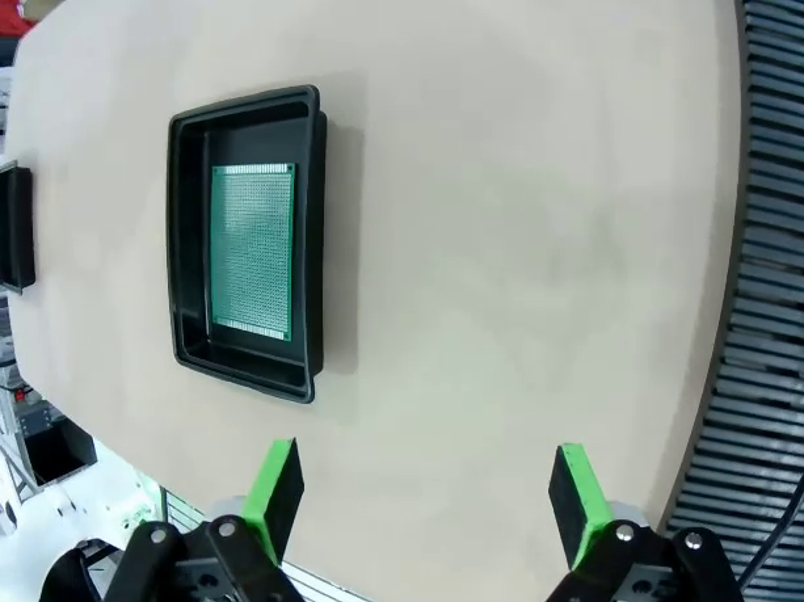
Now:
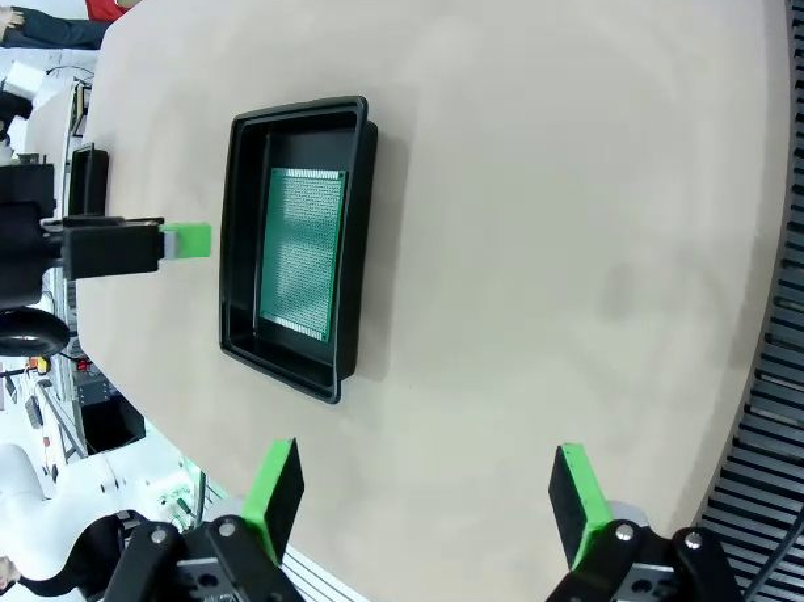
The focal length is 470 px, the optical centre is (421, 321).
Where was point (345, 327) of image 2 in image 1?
[311, 322]
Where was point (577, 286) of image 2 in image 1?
[545, 259]
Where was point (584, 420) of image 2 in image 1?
[563, 387]
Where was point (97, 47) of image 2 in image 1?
[9, 64]
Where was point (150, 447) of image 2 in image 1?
[104, 471]
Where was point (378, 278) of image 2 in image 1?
[338, 270]
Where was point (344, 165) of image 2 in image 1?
[293, 157]
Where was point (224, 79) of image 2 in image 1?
[153, 79]
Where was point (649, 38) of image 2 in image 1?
[601, 17]
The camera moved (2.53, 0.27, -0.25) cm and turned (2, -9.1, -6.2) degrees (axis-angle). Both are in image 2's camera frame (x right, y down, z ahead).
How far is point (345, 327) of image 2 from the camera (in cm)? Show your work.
Same point in image 1: (311, 322)
Lens distortion: small
With the camera's turn undone = (311, 322) rotated by (-2, 9.1, 6.2) degrees = (387, 331)
Shift in x = 387 − 345 = 42 px
Pixels from centre = 387 − 421 = -34 px
Depth = (focal length × move right − pixels from centre × move ahead) ÷ shift = (470 × 2.53 − (-34) × (-0.25)) ÷ 42 = (1189.1 − 8.5) ÷ 42 = 1180.6 ÷ 42 = 28.1 cm
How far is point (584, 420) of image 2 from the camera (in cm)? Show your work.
Same point in image 1: (563, 387)
Lens distortion: too large to triangulate
Depth ≈ 23.4 cm
